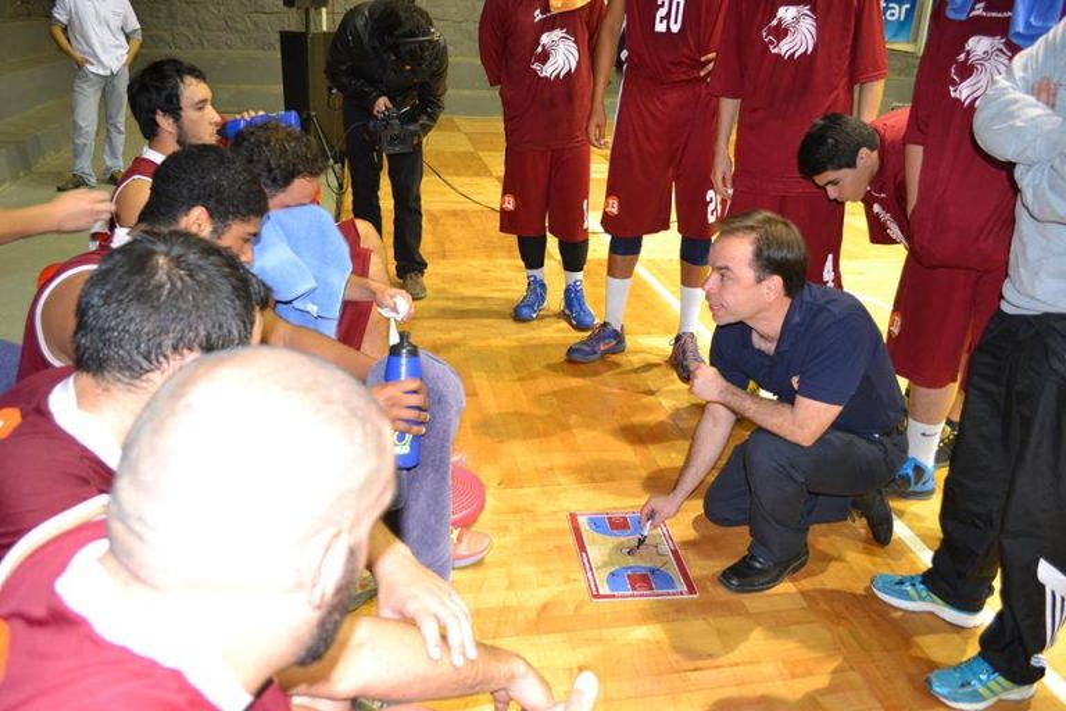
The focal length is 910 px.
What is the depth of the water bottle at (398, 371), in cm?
193.9
